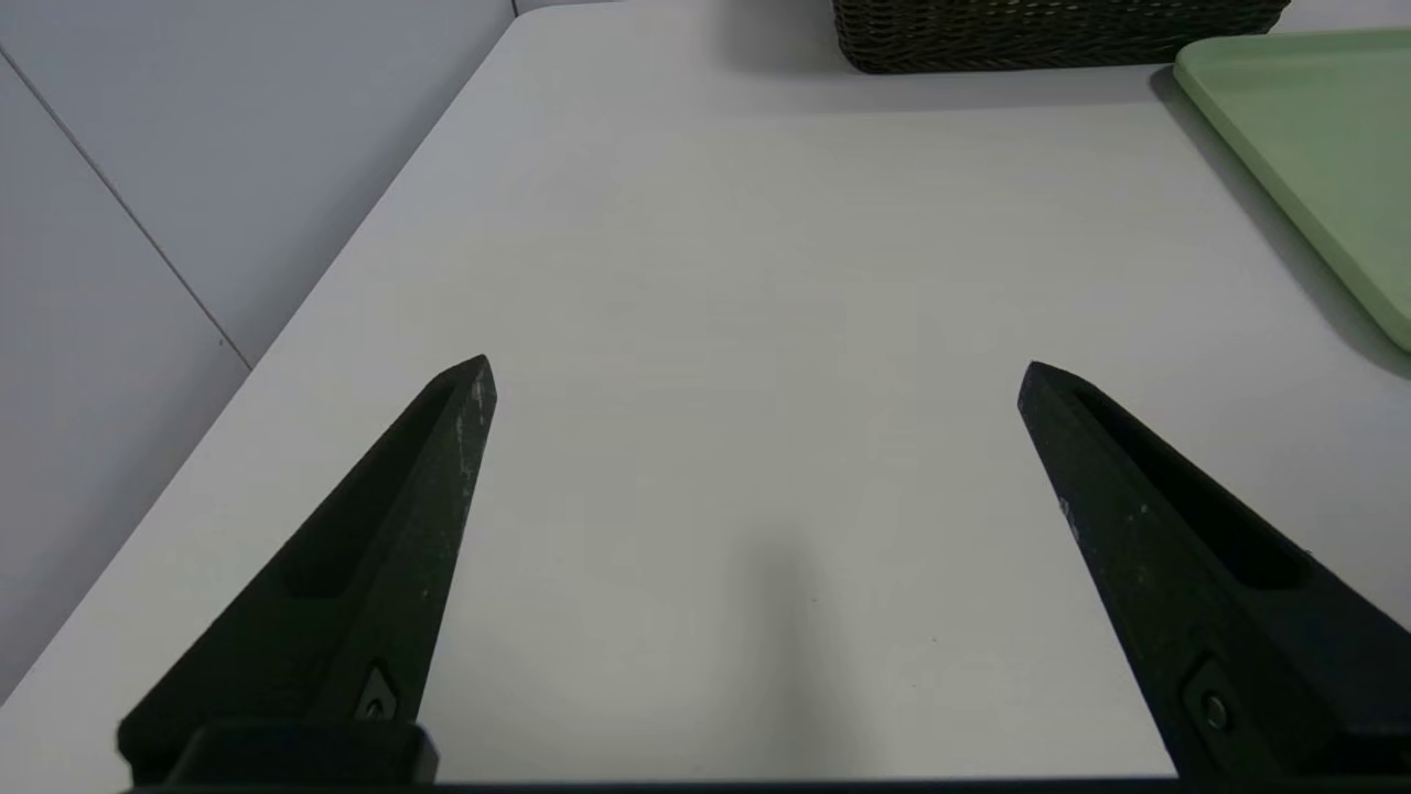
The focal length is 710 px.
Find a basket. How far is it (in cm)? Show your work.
Pixel: (898, 34)
Edge pixels: (838, 36), (1219, 36)
Size in pixels = 1219 - 838 = 381 px
Actual size ≈ 21.1 cm
Depth = focal length * actual size / size in pixels = 710 * 21.1 / 381 = 39.3 cm
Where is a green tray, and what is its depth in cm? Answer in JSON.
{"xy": [1301, 95], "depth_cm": 35.7}
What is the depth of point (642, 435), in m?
0.246
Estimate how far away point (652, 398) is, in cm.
25.8
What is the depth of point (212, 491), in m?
0.247
